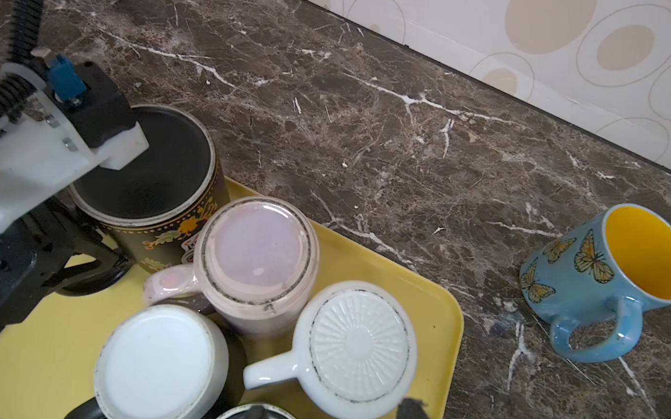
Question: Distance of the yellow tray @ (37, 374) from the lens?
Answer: 258 mm

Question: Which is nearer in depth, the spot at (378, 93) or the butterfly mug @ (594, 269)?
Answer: the butterfly mug @ (594, 269)

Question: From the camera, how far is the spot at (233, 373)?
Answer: 228 mm

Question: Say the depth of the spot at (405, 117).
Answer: 462 mm

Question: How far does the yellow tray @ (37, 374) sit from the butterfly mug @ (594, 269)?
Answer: 478 mm

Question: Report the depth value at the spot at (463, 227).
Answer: 395 mm

